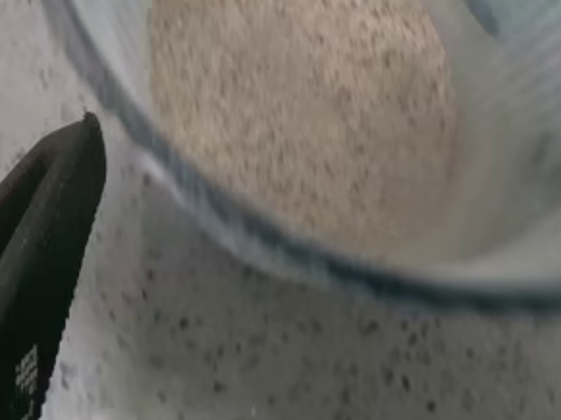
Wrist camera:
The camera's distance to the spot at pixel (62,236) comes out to 10.0 centimeters.
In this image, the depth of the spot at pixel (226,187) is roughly 14.9 centimeters.
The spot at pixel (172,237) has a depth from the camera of 15.5 centimeters.
